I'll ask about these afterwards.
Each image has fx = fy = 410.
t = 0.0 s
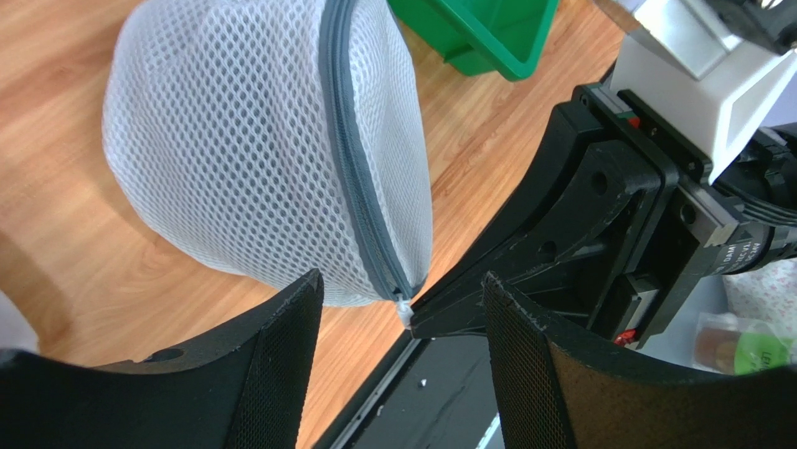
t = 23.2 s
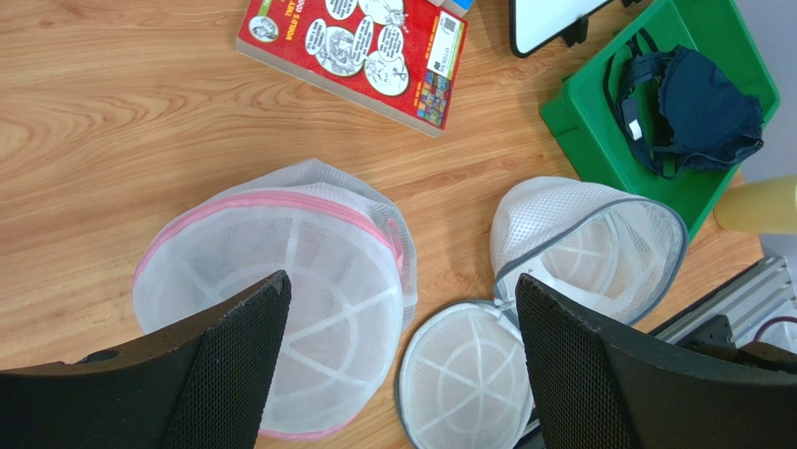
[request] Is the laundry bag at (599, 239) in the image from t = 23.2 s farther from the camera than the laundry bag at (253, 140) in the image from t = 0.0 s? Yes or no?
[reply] yes
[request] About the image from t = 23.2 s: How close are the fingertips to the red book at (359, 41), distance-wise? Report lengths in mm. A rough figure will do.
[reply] 291
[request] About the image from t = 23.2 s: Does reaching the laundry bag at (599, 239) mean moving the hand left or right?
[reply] right
